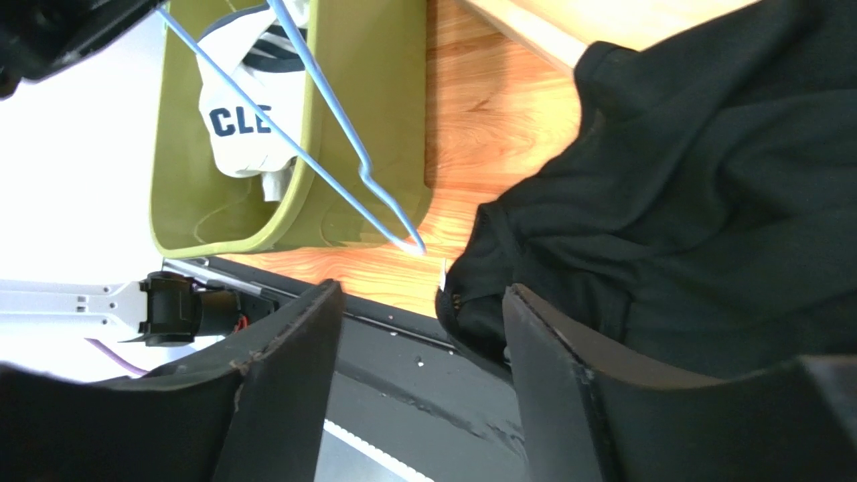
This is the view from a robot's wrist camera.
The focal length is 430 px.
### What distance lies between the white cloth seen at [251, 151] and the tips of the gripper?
Estimated at 33.7 centimeters.

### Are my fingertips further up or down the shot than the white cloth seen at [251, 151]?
In the shot, the fingertips appear further down.

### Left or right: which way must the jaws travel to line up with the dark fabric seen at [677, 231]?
Should be right.

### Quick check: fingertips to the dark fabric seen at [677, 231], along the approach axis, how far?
The dark fabric seen at [677, 231] is 9.4 centimeters ahead.

